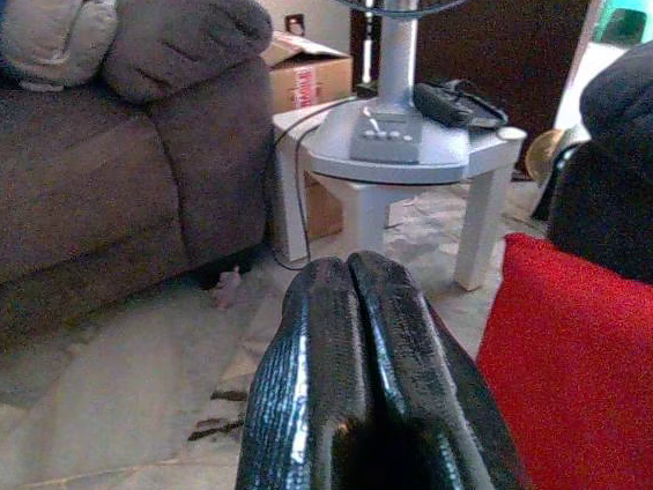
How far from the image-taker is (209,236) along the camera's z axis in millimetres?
888

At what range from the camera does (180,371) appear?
82.0 centimetres

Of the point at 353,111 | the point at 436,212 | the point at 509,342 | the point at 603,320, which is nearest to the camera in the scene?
the point at 603,320

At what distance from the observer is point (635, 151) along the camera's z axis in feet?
1.293

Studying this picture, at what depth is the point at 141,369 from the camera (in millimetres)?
826

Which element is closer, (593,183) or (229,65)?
(593,183)

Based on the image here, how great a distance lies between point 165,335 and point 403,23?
0.676 m

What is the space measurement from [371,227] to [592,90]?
0.356 m

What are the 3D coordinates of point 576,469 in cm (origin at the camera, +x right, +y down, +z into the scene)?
(18.2, 16.4, 34.4)

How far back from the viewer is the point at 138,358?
0.841 metres

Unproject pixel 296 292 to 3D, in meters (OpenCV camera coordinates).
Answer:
(-0.005, 0.008, 0.078)

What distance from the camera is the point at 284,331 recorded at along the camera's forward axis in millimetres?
70

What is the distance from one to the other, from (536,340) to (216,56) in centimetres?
59.5

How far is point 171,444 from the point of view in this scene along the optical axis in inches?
28.34

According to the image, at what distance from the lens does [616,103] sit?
0.397 meters

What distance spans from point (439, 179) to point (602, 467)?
1.274ft

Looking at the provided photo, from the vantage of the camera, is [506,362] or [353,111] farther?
[353,111]

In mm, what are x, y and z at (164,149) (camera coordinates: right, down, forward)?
(-265, -156, 756)

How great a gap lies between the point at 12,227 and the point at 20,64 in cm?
25.0

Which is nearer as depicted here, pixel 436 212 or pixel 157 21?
pixel 157 21

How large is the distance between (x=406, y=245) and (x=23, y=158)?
0.760m

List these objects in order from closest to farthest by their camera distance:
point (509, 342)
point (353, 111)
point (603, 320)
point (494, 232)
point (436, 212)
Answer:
point (603, 320) < point (509, 342) < point (353, 111) < point (494, 232) < point (436, 212)

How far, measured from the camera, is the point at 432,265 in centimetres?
102.3
